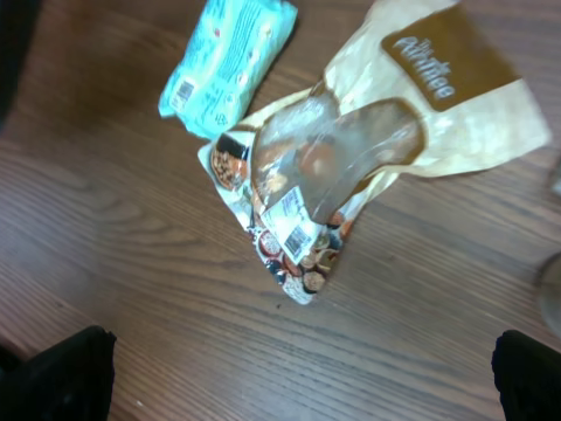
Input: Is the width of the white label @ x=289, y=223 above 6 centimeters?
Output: no
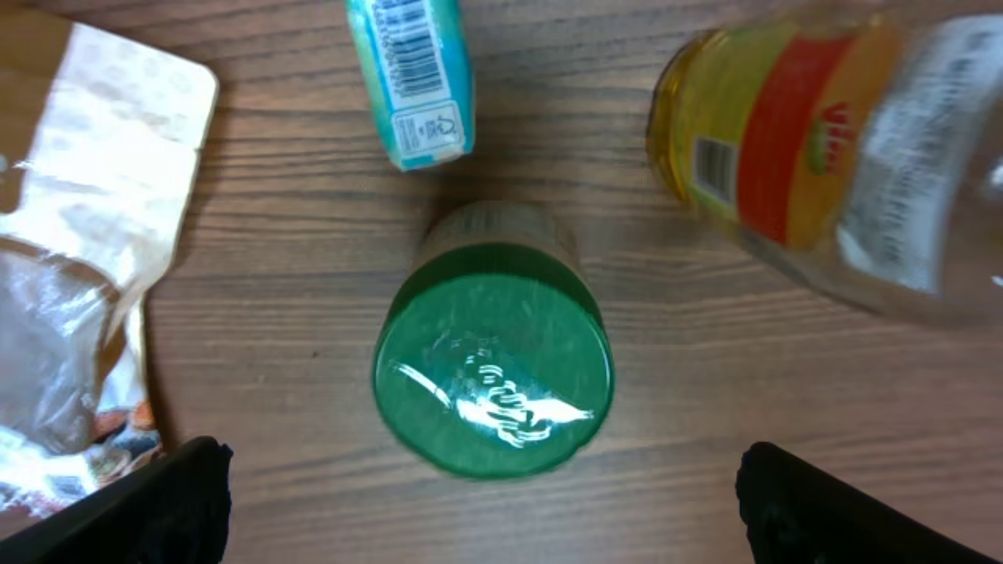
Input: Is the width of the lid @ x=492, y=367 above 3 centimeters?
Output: yes
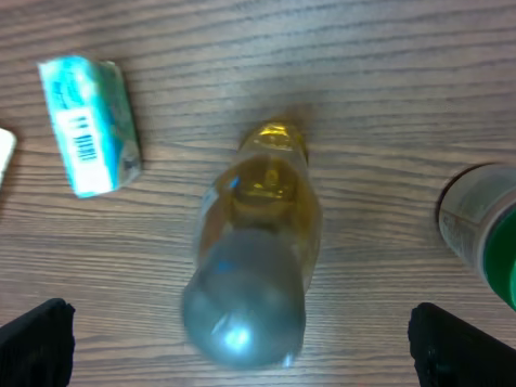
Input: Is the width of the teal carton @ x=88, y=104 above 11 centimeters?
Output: no
